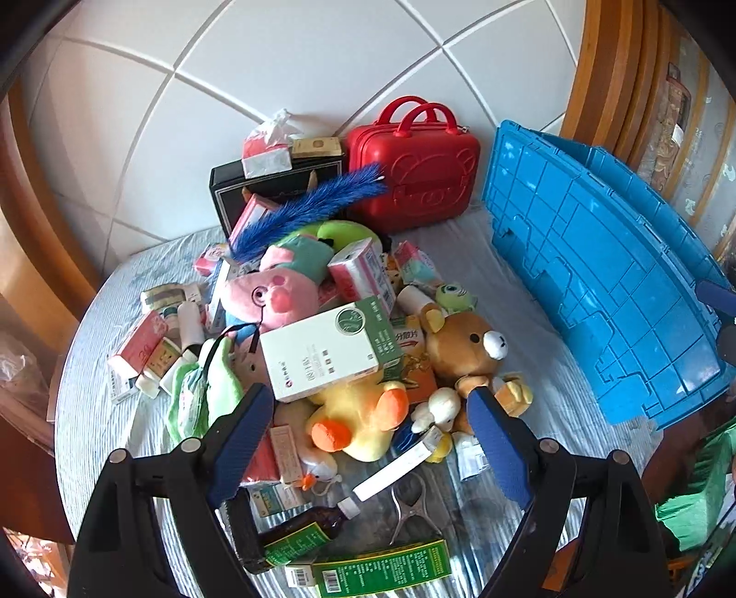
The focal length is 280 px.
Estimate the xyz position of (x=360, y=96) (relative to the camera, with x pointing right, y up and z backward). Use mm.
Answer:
(-15, 484, -506)

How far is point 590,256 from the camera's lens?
1.041 feet

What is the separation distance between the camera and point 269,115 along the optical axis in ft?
1.594

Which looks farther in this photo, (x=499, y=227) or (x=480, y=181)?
(x=480, y=181)

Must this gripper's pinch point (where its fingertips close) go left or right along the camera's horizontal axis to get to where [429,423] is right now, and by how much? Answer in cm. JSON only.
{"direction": "right", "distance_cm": 7.6}

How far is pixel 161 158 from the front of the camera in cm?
45.8

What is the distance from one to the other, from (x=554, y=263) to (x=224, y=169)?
658 mm

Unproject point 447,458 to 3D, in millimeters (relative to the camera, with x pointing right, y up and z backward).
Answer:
(112, -205, -343)

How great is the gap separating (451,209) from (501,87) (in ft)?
1.336

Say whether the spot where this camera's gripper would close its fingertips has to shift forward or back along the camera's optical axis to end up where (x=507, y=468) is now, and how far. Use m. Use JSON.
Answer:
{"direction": "back", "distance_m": 0.058}

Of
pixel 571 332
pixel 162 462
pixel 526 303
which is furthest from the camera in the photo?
pixel 526 303

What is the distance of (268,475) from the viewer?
26.9 centimetres

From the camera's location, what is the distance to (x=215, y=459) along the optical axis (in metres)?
0.065

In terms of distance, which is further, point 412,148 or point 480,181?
point 480,181

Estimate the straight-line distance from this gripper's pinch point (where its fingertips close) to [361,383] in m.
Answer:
0.198

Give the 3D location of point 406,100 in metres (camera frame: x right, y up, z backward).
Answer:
(0.081, 0.436, -0.462)

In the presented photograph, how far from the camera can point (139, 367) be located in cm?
34.6

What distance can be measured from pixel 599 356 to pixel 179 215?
96.3 centimetres

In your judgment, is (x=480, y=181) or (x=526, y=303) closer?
(x=526, y=303)

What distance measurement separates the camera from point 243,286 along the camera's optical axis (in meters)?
0.324

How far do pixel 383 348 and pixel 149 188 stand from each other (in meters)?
0.689

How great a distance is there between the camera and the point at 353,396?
0.310m

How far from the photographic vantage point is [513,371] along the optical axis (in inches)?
16.47

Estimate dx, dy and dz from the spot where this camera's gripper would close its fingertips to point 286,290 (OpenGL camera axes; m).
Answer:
(-0.095, 0.059, -0.196)

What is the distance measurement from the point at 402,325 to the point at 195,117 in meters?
0.617

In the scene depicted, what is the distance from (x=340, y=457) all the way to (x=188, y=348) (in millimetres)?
294

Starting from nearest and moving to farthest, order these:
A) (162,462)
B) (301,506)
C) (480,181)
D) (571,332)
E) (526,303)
(162,462) < (301,506) < (571,332) < (526,303) < (480,181)
